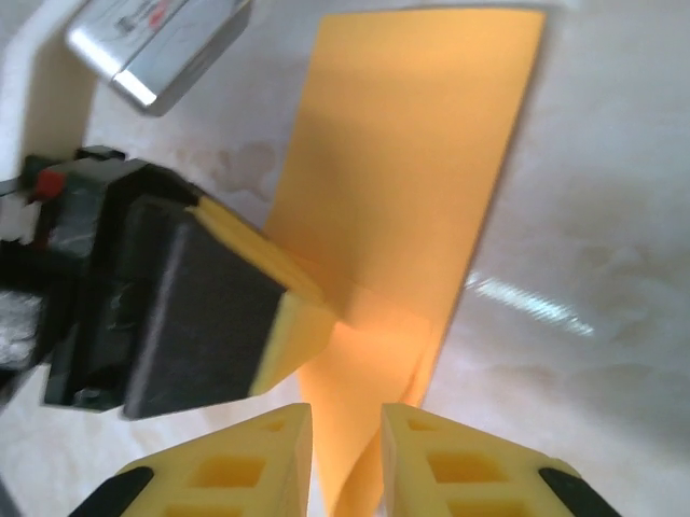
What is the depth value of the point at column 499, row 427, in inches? 5.2
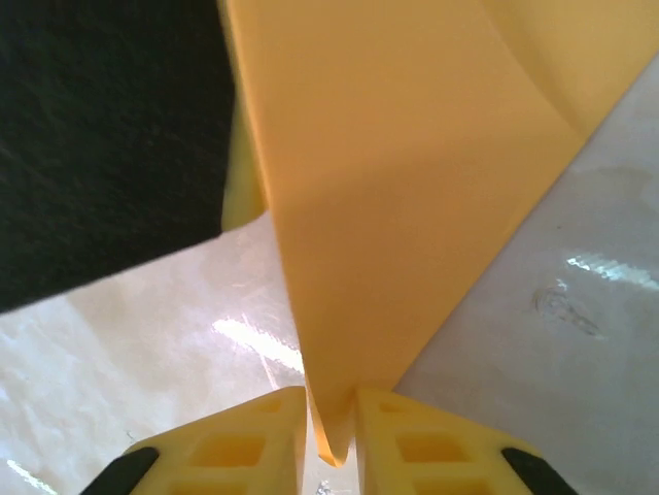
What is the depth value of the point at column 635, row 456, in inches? 3.3
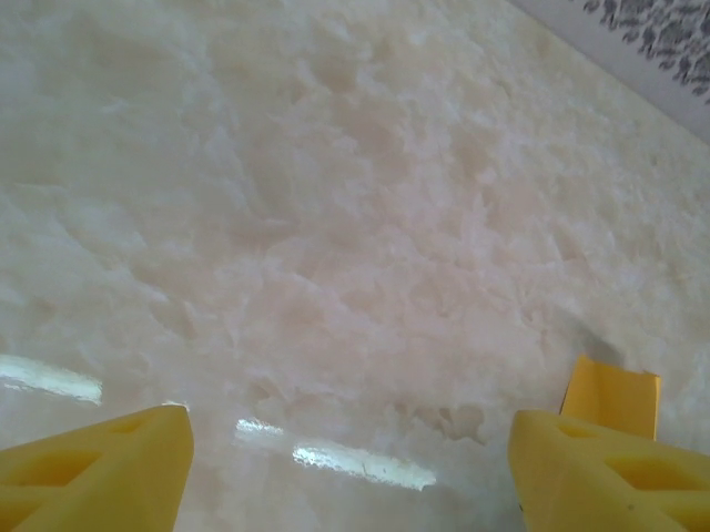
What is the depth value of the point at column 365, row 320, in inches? 11.7
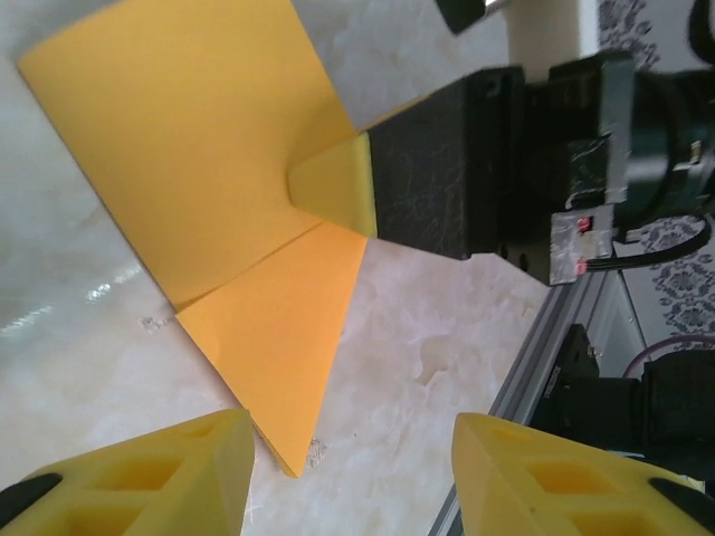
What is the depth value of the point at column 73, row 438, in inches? 5.7
